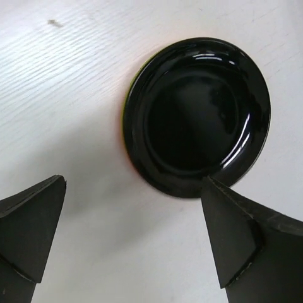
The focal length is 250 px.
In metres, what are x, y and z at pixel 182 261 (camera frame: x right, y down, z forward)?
(0.038, 0.132, 0.298)

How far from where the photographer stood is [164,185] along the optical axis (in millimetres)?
240

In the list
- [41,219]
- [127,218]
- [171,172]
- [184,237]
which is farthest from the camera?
[184,237]

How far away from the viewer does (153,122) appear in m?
0.23

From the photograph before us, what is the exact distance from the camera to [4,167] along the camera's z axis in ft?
0.71

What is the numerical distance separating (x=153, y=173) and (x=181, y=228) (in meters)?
0.09

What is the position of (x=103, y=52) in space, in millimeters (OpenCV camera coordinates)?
(-43, -89, 220)

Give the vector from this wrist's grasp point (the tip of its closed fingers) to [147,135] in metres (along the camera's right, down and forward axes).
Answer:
(0.009, -0.032, 0.079)

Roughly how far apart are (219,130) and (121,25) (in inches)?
5.35

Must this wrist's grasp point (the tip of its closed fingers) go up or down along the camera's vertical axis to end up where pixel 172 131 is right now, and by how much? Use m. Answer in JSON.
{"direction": "up", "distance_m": 0.037}

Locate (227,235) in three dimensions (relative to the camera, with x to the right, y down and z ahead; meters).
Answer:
(0.031, 0.035, 0.103)

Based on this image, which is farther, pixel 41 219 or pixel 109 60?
pixel 109 60

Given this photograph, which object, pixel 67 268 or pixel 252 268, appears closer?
pixel 252 268

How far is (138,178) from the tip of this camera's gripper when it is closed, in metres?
0.11

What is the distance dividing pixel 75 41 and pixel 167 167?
140mm

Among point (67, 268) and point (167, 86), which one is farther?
point (67, 268)

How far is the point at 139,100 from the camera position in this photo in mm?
211

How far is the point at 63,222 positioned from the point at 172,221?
0.12m

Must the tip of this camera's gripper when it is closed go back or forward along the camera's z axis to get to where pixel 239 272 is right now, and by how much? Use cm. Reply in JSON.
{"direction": "back", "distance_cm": 5.8}

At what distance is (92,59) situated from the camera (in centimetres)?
21.9

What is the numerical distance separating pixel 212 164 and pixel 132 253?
13.3cm

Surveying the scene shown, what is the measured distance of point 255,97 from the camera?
0.25m

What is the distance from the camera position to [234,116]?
254 millimetres

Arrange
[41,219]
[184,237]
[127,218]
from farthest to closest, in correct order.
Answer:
[184,237] → [127,218] → [41,219]

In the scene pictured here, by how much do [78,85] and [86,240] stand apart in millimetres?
157

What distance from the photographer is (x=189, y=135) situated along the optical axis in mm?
245

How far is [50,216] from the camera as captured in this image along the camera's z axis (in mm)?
125
